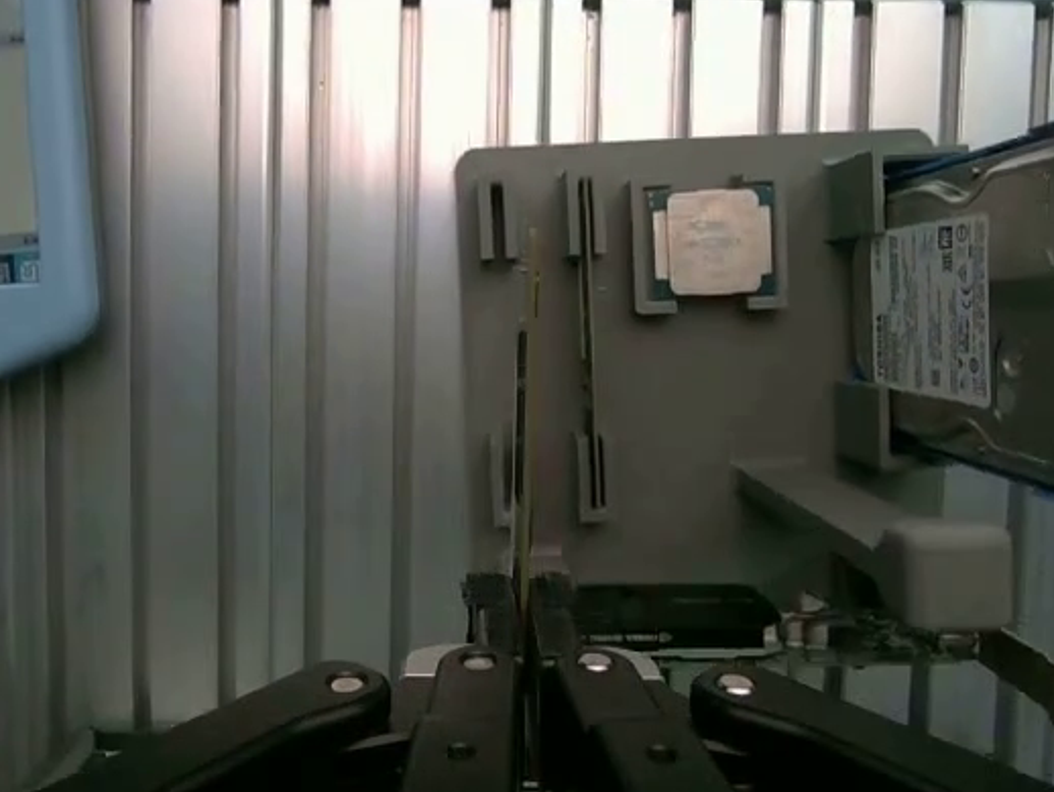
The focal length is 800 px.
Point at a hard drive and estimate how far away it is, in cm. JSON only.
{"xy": [981, 292], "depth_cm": 25.4}
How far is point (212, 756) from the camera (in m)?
0.082
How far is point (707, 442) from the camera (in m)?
0.349
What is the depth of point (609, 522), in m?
0.350
